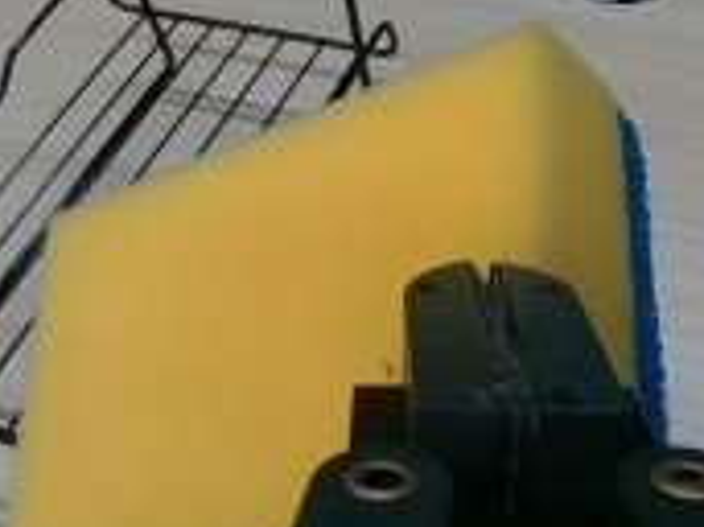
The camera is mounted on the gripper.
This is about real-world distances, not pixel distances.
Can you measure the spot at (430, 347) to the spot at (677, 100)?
30.3 centimetres

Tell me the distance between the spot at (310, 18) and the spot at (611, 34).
14.1 centimetres

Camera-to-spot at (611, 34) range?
38.6 centimetres

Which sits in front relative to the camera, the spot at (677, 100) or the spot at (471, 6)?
The spot at (677, 100)

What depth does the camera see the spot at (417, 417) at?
7.9 centimetres

